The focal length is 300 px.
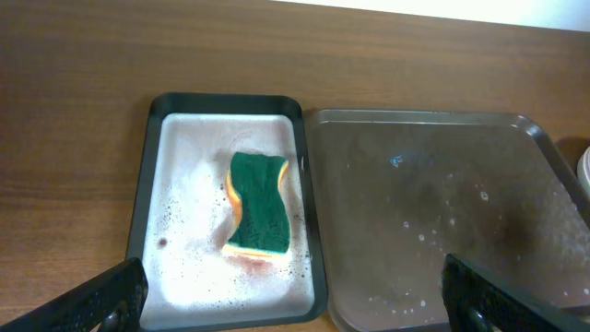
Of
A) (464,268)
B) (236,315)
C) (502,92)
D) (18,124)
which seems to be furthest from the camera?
(502,92)

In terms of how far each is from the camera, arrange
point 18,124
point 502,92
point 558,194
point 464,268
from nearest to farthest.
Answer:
point 464,268
point 18,124
point 558,194
point 502,92

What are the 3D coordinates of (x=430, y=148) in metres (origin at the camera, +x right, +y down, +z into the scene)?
(0.202, -0.027, 0.448)

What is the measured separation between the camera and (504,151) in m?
0.472

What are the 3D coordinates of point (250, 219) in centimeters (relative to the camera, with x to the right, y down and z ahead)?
(-4.8, 5.5, 31.2)

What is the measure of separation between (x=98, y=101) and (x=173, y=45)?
148 mm

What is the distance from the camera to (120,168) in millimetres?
354

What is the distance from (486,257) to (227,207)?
1.069 ft

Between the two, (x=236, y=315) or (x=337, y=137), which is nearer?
(x=236, y=315)

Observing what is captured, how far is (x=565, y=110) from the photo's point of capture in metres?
0.554

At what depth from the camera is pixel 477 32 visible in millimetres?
643

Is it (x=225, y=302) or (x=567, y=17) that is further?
(x=567, y=17)

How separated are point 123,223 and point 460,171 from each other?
0.445m

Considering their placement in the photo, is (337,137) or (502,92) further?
(502,92)

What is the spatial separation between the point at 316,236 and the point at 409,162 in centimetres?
18.8

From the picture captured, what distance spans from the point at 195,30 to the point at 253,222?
36.4cm

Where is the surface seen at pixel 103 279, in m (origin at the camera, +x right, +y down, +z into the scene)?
(-0.050, 0.029, 0.077)

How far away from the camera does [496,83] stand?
56.3 centimetres

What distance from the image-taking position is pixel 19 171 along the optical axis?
33.2cm

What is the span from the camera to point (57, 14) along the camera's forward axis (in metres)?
0.465

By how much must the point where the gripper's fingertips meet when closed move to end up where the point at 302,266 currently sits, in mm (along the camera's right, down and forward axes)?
(8, 75, 228)

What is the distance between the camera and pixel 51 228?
0.308m

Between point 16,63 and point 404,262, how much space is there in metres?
0.573

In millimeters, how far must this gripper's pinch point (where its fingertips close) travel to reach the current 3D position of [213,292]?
236

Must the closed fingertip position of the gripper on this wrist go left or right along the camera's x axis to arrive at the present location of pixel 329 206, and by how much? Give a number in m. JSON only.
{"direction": "right", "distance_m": 0.042}

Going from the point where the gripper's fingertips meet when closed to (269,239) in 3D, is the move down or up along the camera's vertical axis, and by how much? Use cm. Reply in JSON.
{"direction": "down", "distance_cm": 4.1}

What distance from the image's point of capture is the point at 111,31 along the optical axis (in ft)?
1.525
